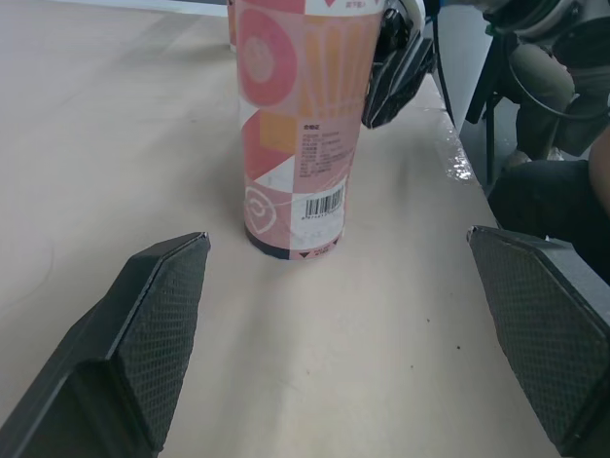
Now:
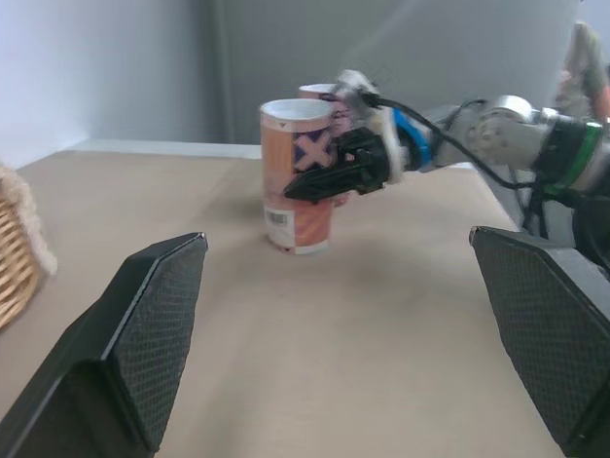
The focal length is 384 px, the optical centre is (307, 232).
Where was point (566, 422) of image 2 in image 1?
on the gripper
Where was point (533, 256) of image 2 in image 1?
on the gripper
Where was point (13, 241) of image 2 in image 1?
out of view
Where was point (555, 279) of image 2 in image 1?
on the gripper
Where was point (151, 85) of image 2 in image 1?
out of view
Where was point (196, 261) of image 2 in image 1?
on the gripper
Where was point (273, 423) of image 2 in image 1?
[165, 208]
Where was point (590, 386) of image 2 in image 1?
on the gripper
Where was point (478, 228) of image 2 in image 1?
on the gripper
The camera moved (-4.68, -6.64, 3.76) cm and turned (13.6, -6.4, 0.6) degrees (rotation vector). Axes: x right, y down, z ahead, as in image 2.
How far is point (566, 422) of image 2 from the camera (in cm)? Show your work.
Match in image 1: it moves with the camera, so can't triangulate
Depth ≈ 6.6 cm
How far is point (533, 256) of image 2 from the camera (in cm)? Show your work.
Match in image 1: it moves with the camera, so can't triangulate
Depth ≈ 7.5 cm
